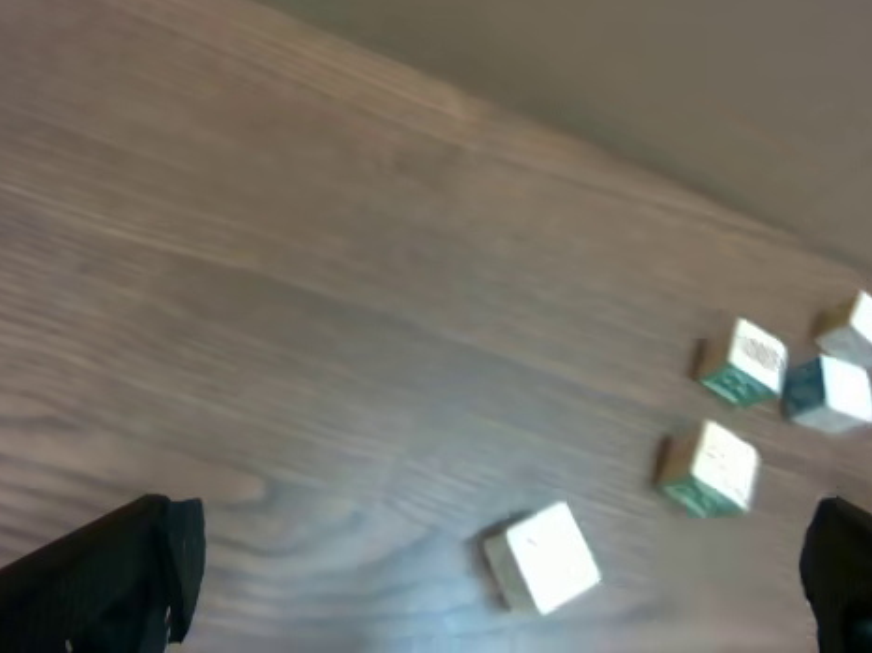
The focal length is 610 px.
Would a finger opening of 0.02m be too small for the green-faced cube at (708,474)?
yes
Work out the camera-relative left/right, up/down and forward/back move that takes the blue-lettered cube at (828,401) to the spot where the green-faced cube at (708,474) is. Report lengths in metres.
0.079m left / 0.026m down / 0.043m back
